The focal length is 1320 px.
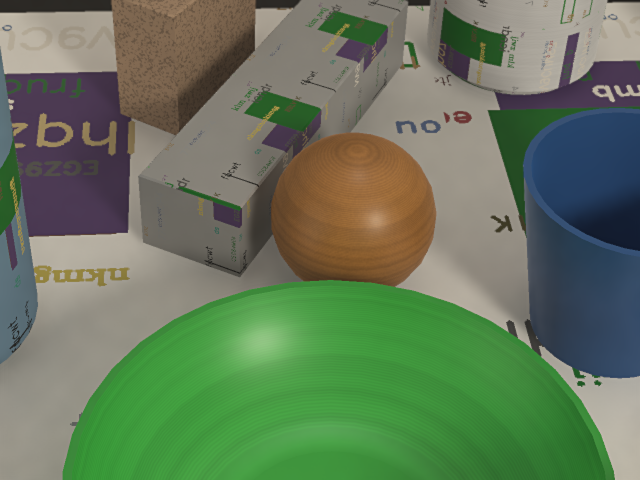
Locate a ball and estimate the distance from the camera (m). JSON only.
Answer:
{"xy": [353, 211], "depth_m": 0.501}

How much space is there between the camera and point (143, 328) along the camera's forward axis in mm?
529

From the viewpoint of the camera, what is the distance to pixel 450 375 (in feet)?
1.596

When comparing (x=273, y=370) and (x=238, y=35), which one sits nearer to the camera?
(x=273, y=370)

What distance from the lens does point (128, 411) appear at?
0.458 m

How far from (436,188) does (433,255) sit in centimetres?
4.5

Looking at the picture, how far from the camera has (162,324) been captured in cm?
53.1

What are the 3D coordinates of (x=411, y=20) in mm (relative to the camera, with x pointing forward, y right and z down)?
(704, 49, -117)

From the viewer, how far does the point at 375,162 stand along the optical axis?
50.8cm

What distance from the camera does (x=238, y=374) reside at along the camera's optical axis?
0.487 m

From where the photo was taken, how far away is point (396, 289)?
0.492 metres

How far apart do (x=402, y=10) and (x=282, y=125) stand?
0.369 feet

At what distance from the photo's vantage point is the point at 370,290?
19.38 inches

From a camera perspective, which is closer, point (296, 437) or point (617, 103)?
point (296, 437)

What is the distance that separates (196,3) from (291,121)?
0.236 ft

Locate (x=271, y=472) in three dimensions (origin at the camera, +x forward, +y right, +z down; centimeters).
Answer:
(47.3, -1.7, 8.3)

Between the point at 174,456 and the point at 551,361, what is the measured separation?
157 mm

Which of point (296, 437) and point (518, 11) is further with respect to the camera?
point (518, 11)
